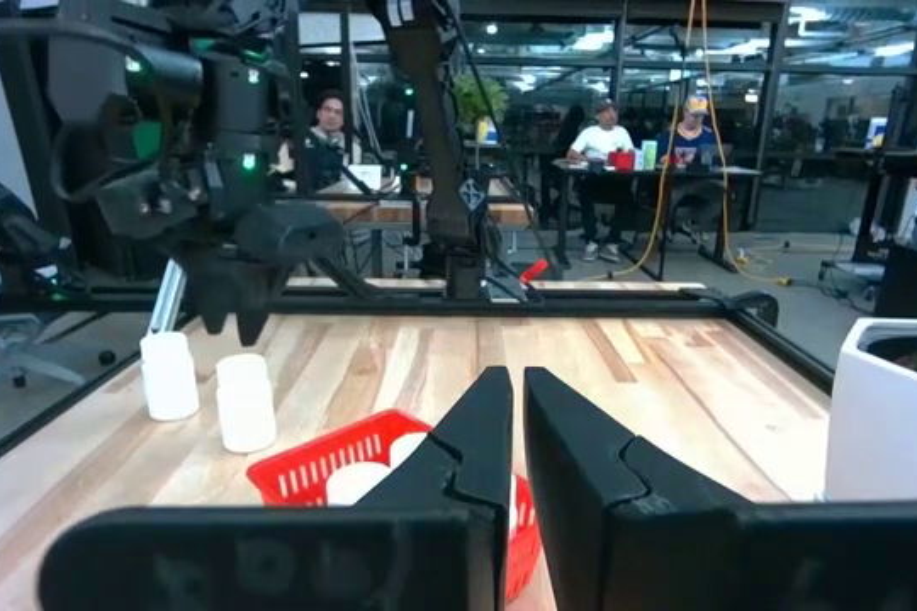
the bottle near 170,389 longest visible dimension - 0.076 metres
